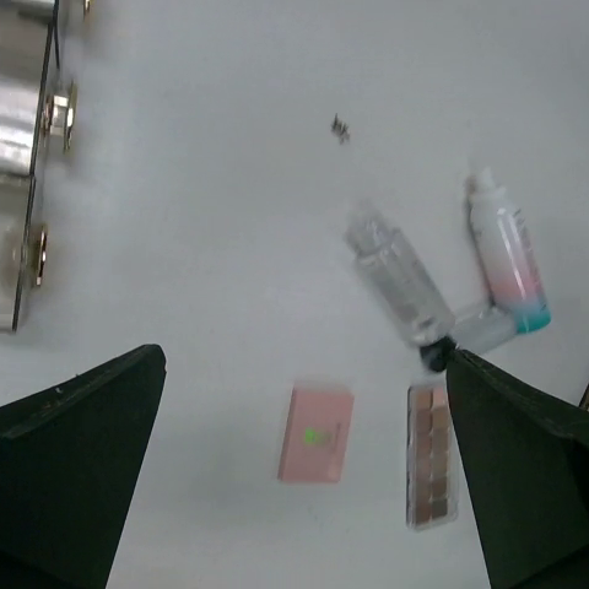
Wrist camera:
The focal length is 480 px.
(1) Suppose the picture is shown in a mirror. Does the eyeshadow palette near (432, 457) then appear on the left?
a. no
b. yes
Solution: b. yes
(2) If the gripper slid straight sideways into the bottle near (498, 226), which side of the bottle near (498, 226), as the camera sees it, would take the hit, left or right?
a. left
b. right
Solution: a. left
